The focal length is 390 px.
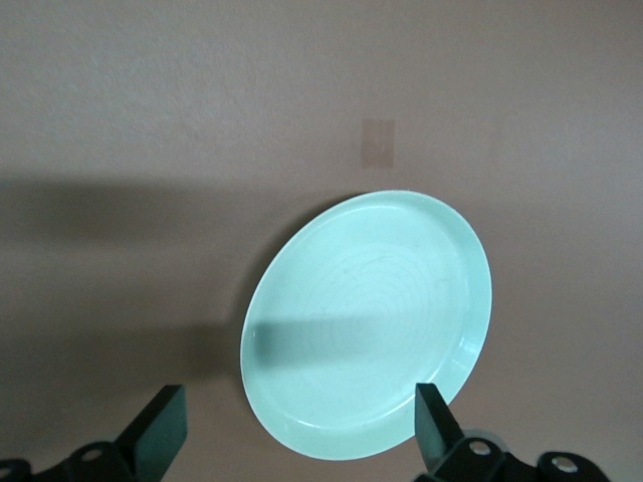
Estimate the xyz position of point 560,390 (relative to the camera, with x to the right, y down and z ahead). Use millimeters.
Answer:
(230, 142, 377)

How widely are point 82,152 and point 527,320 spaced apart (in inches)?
13.57

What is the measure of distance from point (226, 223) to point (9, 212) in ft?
0.31

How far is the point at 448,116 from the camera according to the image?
0.838 feet

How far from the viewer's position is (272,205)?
220 mm

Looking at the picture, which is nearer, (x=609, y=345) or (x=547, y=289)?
(x=547, y=289)

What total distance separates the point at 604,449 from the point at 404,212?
16.12 inches

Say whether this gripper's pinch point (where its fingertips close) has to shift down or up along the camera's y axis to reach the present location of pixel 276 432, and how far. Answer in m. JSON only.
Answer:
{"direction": "down", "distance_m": 0.054}

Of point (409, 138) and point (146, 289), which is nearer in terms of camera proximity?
point (146, 289)

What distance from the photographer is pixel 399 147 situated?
9.67 inches

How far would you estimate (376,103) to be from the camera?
23.2cm

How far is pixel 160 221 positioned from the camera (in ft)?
0.65

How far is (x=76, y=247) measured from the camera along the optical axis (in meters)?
0.18

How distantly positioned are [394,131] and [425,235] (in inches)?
2.88

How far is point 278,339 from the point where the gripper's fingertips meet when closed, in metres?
0.08

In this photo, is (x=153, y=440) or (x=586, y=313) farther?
(x=586, y=313)

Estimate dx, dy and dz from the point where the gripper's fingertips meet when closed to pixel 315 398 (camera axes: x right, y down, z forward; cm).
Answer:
(0.5, 4.0, 9.6)

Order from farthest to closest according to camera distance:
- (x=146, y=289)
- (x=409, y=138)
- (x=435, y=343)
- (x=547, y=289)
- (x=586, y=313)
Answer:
(x=586, y=313) > (x=547, y=289) > (x=435, y=343) > (x=409, y=138) > (x=146, y=289)

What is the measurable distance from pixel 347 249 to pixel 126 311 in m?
0.13

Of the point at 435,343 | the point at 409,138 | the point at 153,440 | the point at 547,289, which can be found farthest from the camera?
the point at 547,289

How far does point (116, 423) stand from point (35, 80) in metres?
0.17

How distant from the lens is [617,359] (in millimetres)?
407

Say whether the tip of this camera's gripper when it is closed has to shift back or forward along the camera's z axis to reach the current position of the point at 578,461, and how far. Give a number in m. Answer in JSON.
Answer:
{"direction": "back", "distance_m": 0.070}

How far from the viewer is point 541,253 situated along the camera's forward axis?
322mm

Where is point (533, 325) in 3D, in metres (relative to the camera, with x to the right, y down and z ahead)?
(0.184, 0.071, 0.339)

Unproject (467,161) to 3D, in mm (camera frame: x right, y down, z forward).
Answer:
(99, -59, 270)

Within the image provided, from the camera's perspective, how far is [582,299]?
359 mm
